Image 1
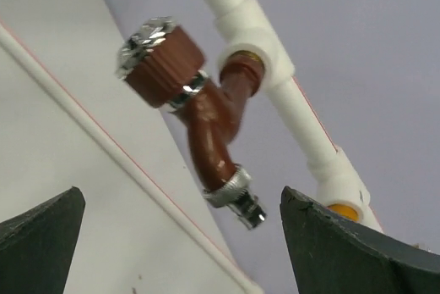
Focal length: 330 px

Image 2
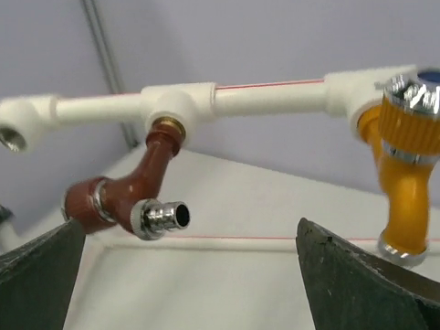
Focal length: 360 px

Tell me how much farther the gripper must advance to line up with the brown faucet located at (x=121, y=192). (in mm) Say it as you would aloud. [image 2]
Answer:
fifty-eight millimetres
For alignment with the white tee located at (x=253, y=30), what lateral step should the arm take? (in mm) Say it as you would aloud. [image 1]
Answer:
forty-seven millimetres to the right
